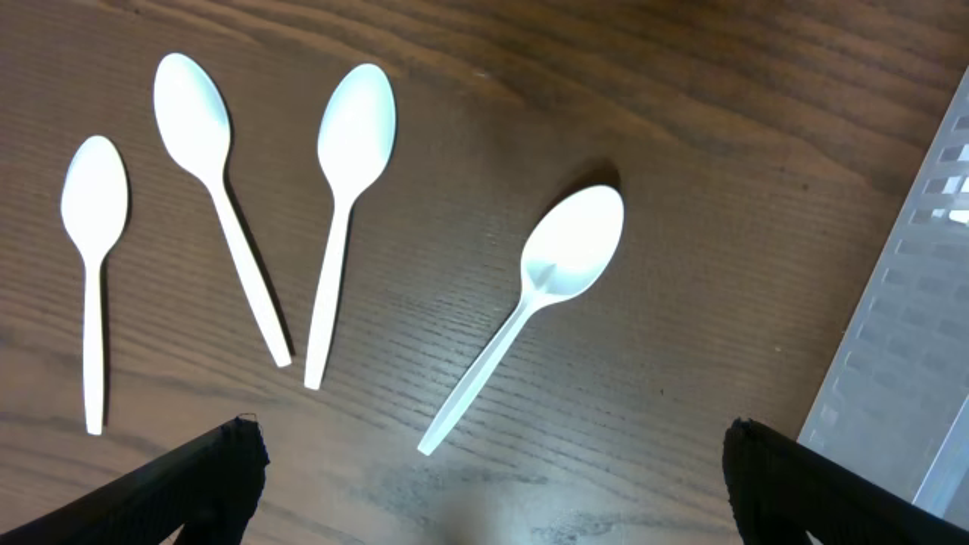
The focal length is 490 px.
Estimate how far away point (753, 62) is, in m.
0.219
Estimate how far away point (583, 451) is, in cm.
25.6
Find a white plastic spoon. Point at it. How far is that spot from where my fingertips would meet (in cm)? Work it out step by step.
Where the fingertips would meet: at (484, 447), depth ≈ 9.5 cm
White plastic spoon: at (573, 241), depth ≈ 22.8 cm
Forward = object depth − fingertip depth = 22.8 − 9.5 = 13.3 cm
Right of the fingertips ≈ 4.0 cm
Down from the fingertips ≈ -4.9 cm
Total distance = √(forward² + right² + down²) = √(13.3² + 4.0² + (-4.9)²) = 14.7 cm
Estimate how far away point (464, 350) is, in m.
0.254
